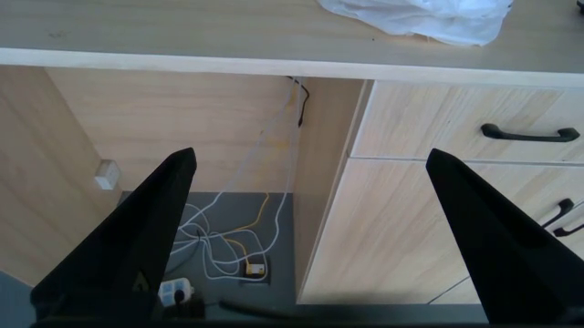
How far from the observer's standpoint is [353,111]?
401 millimetres

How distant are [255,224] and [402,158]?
889mm

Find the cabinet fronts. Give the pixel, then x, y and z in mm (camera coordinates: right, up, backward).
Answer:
[401, 196], at (178, -43, -501)

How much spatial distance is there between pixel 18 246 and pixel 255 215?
72.3 centimetres

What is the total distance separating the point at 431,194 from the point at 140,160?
3.330 ft

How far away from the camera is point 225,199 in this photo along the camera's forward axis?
1287mm

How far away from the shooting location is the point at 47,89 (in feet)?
2.77

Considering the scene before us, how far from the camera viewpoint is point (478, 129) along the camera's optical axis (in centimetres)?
38.7

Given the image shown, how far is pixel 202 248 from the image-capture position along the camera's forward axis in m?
1.16

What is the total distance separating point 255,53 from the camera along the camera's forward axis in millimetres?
302

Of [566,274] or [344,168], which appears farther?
[344,168]

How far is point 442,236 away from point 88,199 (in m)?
1.09

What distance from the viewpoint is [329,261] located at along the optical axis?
28.80 inches

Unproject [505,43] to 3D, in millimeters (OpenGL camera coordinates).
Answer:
(243, 146, -349)

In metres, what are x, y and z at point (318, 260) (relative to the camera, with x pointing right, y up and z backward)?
(0.059, -0.214, -0.726)

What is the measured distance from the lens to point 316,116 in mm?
710

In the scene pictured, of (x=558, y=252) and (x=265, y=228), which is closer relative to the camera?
(x=558, y=252)

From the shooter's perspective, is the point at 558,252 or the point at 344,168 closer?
the point at 558,252
